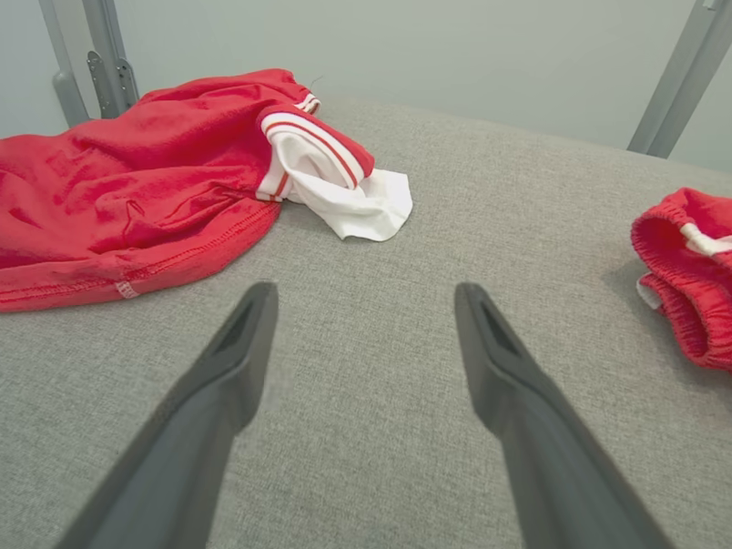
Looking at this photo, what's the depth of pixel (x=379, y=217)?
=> 273mm.
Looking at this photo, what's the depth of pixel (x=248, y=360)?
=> 85mm.
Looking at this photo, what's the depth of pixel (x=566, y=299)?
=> 250mm.
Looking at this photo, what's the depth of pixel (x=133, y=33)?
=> 774mm.
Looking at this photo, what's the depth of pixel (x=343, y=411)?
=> 196mm.
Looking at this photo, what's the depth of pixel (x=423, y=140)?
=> 382mm.
